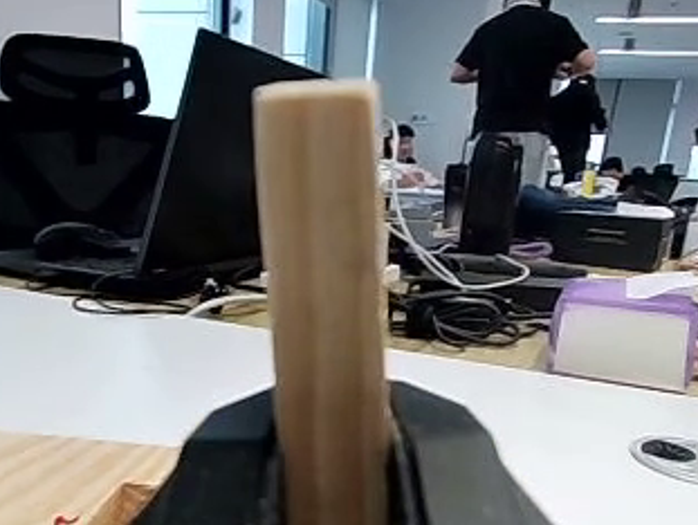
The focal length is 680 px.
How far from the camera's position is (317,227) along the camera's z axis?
7.5cm

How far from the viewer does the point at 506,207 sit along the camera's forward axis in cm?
83.3

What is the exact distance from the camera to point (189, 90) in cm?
68.2

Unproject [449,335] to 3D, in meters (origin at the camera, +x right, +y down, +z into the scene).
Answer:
(0.088, 0.065, 0.594)

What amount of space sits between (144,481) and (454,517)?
0.18m

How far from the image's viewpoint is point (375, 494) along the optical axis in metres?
0.08

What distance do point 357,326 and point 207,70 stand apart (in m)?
0.66

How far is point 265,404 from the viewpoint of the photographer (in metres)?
0.09

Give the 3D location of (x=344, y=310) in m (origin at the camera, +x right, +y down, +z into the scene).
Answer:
(-0.001, 0.005, 0.075)

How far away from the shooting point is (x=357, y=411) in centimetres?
7.5

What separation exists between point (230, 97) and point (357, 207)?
68.8 cm

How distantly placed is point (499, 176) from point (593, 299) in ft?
1.07

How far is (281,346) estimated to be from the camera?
0.07 meters

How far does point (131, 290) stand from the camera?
63.9cm

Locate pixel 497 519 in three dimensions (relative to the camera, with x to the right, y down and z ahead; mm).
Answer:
(15, 25, 65)

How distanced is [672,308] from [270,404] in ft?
1.60

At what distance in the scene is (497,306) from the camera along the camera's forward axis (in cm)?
64.1
